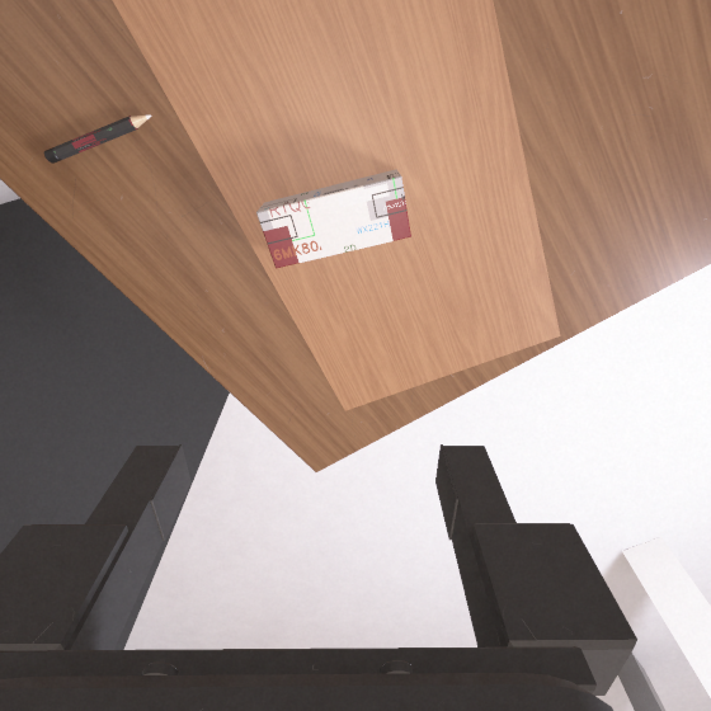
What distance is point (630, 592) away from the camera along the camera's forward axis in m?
1.79

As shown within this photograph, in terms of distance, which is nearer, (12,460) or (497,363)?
(497,363)

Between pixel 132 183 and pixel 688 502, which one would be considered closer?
pixel 132 183

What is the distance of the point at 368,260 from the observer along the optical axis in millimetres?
384

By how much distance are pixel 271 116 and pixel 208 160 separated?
0.06 meters

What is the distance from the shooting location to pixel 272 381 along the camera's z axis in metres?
0.45

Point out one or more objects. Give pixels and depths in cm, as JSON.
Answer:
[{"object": "pencil", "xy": [95, 137], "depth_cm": 32.3}, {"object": "box", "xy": [335, 219], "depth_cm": 32.7}]

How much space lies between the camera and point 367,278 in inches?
15.46

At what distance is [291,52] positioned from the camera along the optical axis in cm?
30.3

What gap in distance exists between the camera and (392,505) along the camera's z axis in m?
1.49

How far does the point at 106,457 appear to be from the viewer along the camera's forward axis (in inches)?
24.93

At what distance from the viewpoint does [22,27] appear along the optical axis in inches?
11.61

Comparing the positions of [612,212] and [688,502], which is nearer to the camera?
[612,212]

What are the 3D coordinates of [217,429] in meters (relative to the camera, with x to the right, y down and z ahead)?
(-0.425, 0.229, 1.298)

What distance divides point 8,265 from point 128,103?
1.671 ft

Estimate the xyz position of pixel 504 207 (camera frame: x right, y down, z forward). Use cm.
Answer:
(12.8, -12.7, 36.1)

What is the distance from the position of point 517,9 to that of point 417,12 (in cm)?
7.0

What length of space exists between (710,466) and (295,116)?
5.677ft
